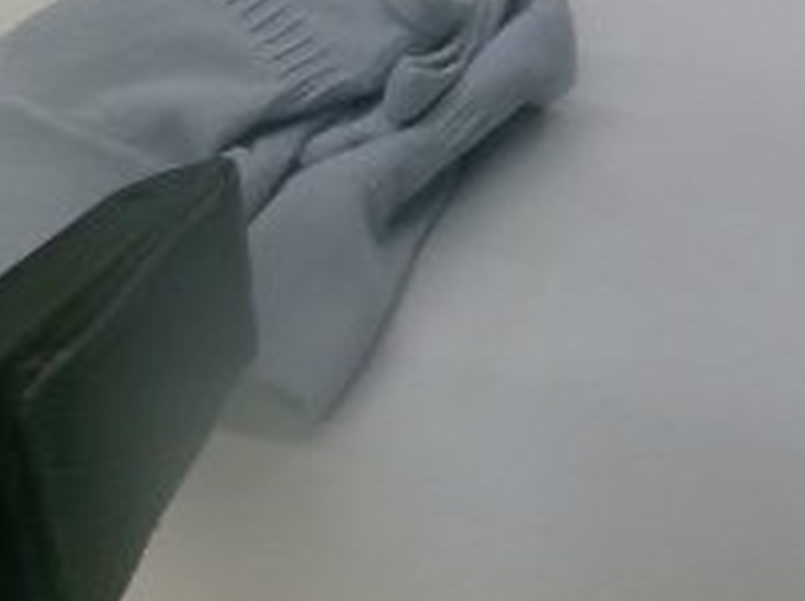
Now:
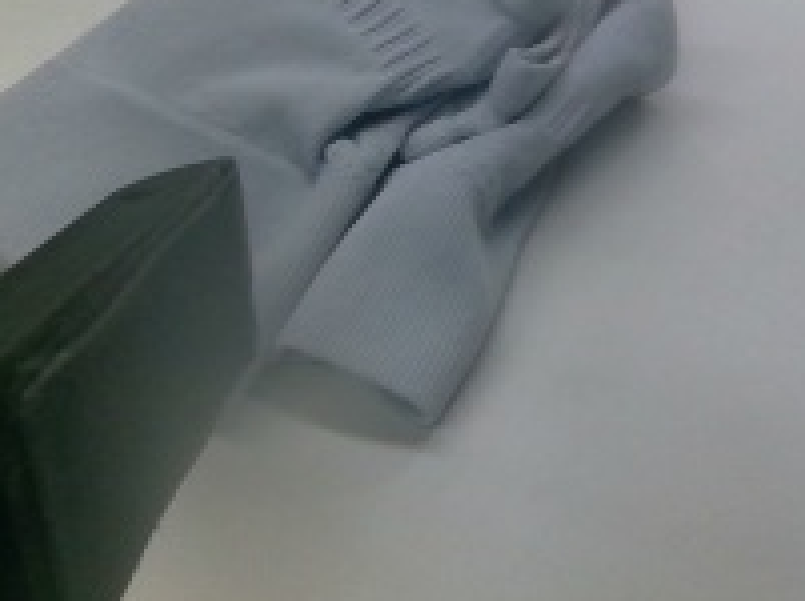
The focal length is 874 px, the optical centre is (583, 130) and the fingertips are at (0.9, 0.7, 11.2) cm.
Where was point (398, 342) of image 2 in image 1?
[286, 341]
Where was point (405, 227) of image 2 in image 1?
[297, 231]
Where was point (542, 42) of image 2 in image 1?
[439, 50]
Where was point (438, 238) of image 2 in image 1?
[330, 240]
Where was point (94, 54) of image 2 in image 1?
out of view
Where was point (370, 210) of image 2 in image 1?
[263, 215]
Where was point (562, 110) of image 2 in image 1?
[457, 115]
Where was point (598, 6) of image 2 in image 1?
[499, 16]
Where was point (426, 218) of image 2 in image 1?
[319, 221]
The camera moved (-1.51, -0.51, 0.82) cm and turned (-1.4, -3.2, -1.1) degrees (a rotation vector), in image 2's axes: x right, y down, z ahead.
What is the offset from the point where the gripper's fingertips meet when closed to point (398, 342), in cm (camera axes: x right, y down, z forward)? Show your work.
Match in image 1: (286, 341)
Lens distortion: small
Corrected for the turn = (286, 341) rotated by (1.4, 3.2, 1.1) degrees = (337, 310)
Parallax in x = 337 - 398 = -61 px
Pixels from centre = 337 - 583 = -246 px
Depth = (focal length · move right - pixels from centre · move ahead) / parallax = (874 · (-1.51) - (-246) · 0.82) / (-61) = (-1319.74 - (-201.72)) / (-61) = -1118.02 / (-61) = 18.3 cm
Right of the camera = (x - centre x) · depth / focal length = (398 - 583) · 18.3 / 874 = -3.9 cm
Down from the camera = (y - centre y) · depth / focal length = (342 - 130) · 18.3 / 874 = 4.4 cm
From the fingertips = (right, down, depth) - fingertips = (-3.9, 4.4, 18.3) - (0.9, 0.7, 11.2) = (-4.8, 3.7, 7.1) cm
Between the fingers? no
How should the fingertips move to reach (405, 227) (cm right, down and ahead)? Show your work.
Match in image 1: (297, 231)
Lens distortion: small
Corrected for the turn = (297, 231) rotated by (1.4, 3.2, 1.1) degrees = (349, 203)
Parallax in x = 349 - 405 = -56 px
Pixels from centre = 349 - 583 = -234 px
Depth = (focal length · move right - pixels from centre · move ahead) / parallax = (874 · (-1.51) - (-234) · 0.82) / (-56) = (-1319.74 - (-191.88)) / (-56) = -1127.86 / (-56) = 20.1 cm
Right of the camera = (x - centre x) · depth / focal length = (405 - 583) · 20.1 / 874 = -4.1 cm
Down from the camera = (y - centre y) · depth / focal length = (227 - 130) · 20.1 / 874 = 2.2 cm
From the fingertips = (right, down, depth) - fingertips = (-4.1, 2.2, 20.1) - (0.9, 0.7, 11.2) = (-5.0, 1.5, 8.9) cm
Between the fingers? no
